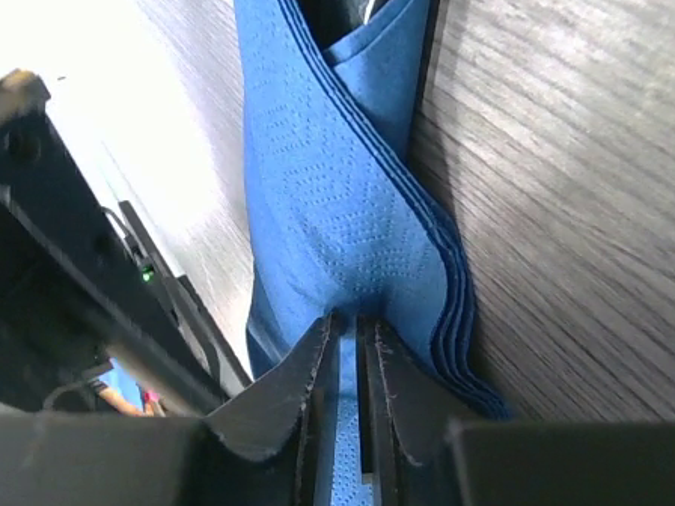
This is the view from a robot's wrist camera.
- Does the spot at pixel (229, 354) or the spot at pixel (17, 395) sit farther from the camera?
- The spot at pixel (229, 354).
- The spot at pixel (461, 201) vs the spot at pixel (663, 170), which is nearer the lens?
- The spot at pixel (663, 170).
- Find the distance between the spot at pixel (128, 338) and the camera. [inches]
- About 6.3 inches.
- Distance, the spot at pixel (229, 354) to the spot at pixel (606, 282), in inches?
- About 14.4 inches.
- Tell me how far into the scene the spot at pixel (246, 48) sits, measured from the camera. [inches]
- About 4.5 inches.
- The spot at pixel (606, 282) is how far from the camera, in inches?
- About 3.0 inches.
